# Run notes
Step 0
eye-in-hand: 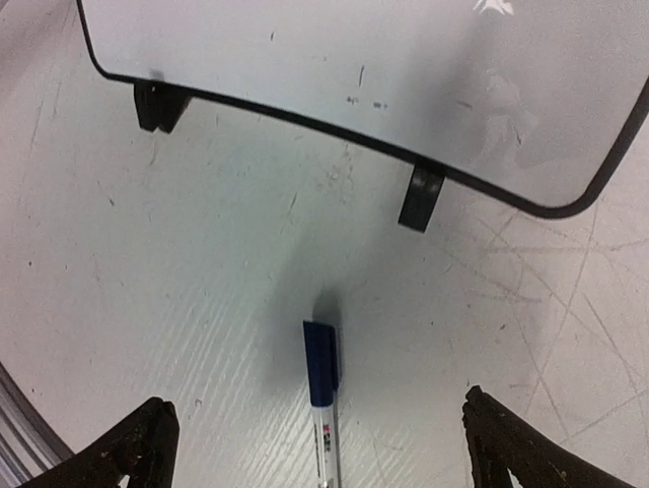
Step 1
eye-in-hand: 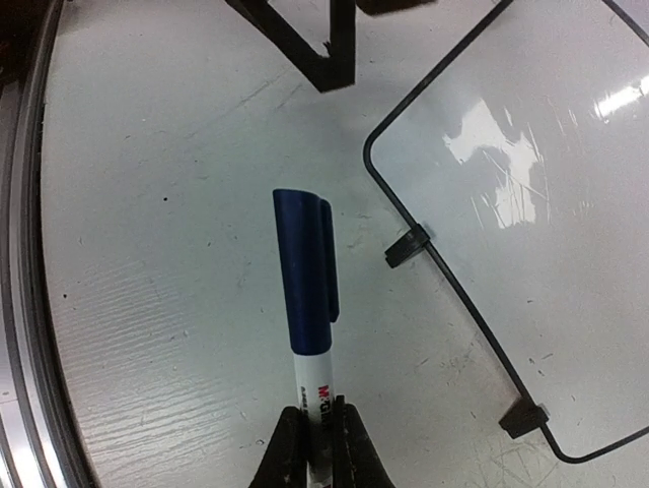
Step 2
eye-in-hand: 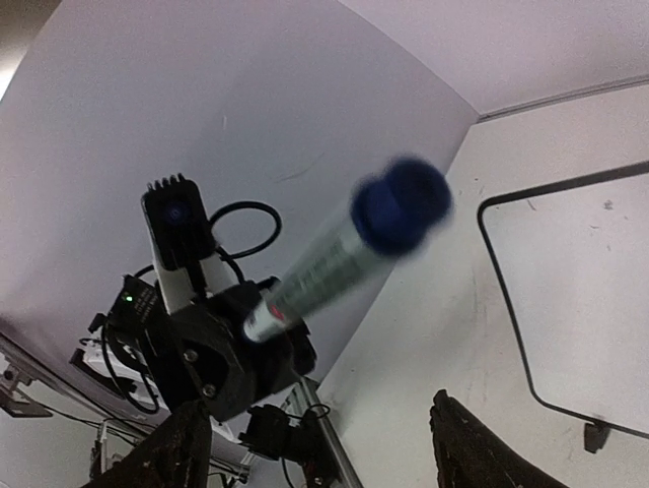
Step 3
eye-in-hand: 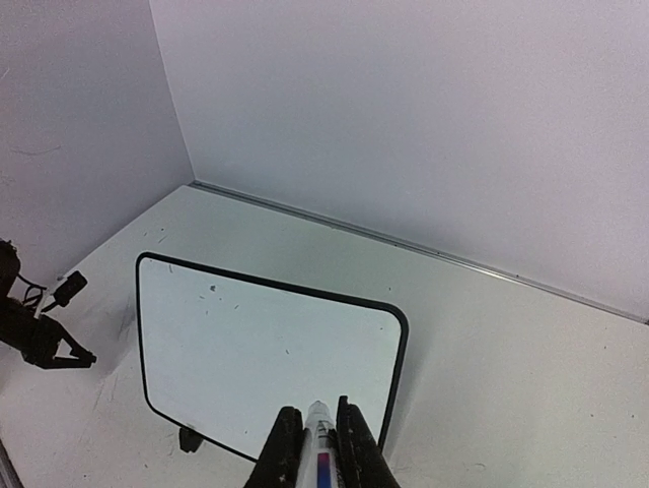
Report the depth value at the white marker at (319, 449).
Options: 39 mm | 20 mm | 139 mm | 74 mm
74 mm
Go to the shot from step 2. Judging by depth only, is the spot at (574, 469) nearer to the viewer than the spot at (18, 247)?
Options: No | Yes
Yes
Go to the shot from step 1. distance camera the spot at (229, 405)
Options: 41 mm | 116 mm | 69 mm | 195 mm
195 mm
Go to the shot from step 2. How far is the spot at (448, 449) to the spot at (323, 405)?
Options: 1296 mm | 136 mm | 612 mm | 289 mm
612 mm
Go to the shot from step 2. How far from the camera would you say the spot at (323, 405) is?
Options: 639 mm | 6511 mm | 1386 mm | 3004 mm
639 mm
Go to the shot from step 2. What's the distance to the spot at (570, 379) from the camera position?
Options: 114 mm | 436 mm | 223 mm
223 mm
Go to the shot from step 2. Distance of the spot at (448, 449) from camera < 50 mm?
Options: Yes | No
No
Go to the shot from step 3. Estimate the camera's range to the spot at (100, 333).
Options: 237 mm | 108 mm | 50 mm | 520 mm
520 mm
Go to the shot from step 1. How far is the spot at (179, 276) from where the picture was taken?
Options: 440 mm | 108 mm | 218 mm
218 mm
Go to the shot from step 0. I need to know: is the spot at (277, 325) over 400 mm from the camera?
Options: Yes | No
No
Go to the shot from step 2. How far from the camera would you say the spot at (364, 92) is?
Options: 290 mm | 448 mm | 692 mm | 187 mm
692 mm
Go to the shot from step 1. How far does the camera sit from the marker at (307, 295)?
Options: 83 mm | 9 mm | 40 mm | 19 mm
83 mm
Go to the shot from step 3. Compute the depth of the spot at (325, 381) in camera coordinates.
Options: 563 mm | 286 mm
286 mm
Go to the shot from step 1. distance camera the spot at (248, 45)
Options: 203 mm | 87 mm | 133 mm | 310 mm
310 mm
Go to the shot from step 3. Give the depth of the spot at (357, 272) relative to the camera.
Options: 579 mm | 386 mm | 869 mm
579 mm
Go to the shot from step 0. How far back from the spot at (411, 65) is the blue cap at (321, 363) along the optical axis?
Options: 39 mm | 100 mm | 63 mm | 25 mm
39 mm
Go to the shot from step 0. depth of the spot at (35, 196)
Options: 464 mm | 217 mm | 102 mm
217 mm
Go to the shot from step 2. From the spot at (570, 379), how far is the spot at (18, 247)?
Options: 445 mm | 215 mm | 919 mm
919 mm
